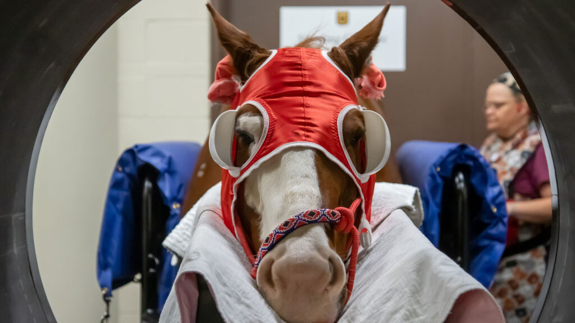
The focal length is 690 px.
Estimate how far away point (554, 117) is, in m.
1.251
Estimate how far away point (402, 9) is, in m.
3.181
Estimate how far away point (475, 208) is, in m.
2.302
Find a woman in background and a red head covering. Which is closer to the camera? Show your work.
Woman in background: pixel (520, 194), depth ≈ 231.8 cm
Red head covering: pixel (297, 122), depth ≈ 148.8 cm
Comparison: 148.8 < 231.8
Closer to the camera: red head covering
